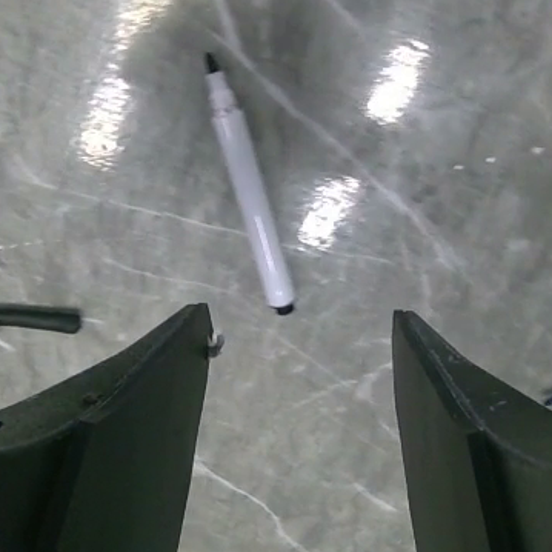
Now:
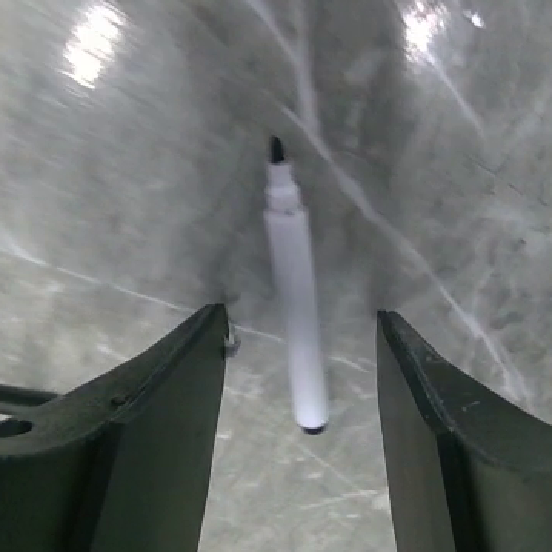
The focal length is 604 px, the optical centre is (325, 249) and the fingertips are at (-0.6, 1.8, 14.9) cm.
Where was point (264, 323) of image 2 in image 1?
[228, 220]
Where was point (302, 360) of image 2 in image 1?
[264, 249]
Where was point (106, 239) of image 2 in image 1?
[98, 160]
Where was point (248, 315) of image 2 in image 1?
[215, 214]
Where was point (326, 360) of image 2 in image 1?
[285, 249]
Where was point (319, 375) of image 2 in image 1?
[281, 263]
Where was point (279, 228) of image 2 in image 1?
[223, 128]
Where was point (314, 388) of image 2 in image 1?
[279, 275]
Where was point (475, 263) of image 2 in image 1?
[384, 144]
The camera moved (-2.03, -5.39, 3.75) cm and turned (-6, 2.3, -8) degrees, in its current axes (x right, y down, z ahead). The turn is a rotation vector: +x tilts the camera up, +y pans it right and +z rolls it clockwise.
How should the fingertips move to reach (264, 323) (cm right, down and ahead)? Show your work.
Match in image 1: (228, 220)
Lens distortion: small
Without the rotation = (228, 220) rotated by (6, -2.3, 8) degrees = (211, 141)
Shift in y = 141 - 323 = -182 px
Pixels from centre = 141 - 249 = -108 px
Depth = (focal length · move down - pixels from centre · move ahead) / shift = (604 · (-5.39) - (-108) · 3.75) / (-182) = (-3255.56 - (-405)) / (-182) = -2850.56 / (-182) = 15.7 cm
Right of the camera = (x - centre x) · depth / focal length = (264 - 325) · 15.7 / 604 = -1.6 cm
Down from the camera = (y - centre y) · depth / focal length = (323 - 249) · 15.7 / 604 = 1.9 cm
From the fingertips = (right, down, depth) - fingertips = (-1.6, 1.9, 15.7) - (-0.6, 1.8, 14.9) = (-1.0, 0.1, 0.8) cm
Between the fingers? yes
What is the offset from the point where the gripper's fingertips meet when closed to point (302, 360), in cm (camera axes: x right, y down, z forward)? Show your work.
Match in image 1: (264, 249)
Lens distortion: small
Without the rotation = (264, 249) rotated by (6, -2.3, 8) degrees = (244, 175)
Shift in y = 175 - 360 = -185 px
Pixels from centre = 175 - 249 = -74 px
Depth = (focal length · move down - pixels from centre · move ahead) / shift = (604 · (-5.39) - (-74) · 3.75) / (-185) = (-3255.56 - (-277.5)) / (-185) = -2978.06 / (-185) = 16.1 cm
Right of the camera = (x - centre x) · depth / focal length = (302 - 325) · 16.1 / 604 = -0.6 cm
Down from the camera = (y - centre y) · depth / focal length = (360 - 249) · 16.1 / 604 = 3.0 cm
From the fingertips = (right, down, depth) - fingertips = (-0.6, 3.0, 16.1) - (-0.6, 1.8, 14.9) = (0.0, 1.2, 1.2) cm
Between the fingers? maybe
